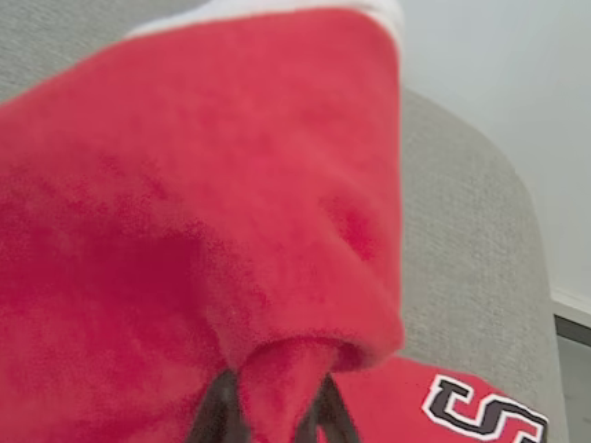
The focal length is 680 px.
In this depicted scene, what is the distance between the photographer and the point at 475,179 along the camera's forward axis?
40.3cm

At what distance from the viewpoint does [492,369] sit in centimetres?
31.0

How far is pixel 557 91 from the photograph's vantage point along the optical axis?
596 mm

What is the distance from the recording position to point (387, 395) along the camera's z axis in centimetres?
23.6

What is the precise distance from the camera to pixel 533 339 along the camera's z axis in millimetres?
344

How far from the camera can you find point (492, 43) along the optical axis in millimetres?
569

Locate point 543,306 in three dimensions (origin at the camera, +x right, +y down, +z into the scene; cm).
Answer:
(13.6, 4.6, 36.8)

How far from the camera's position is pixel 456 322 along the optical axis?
31.8 cm

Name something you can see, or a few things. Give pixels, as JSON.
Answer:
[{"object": "garment", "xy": [32, 399]}]

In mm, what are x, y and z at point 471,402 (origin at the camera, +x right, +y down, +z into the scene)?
(69, 70, 255)

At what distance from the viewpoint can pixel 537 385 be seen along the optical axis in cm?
32.0
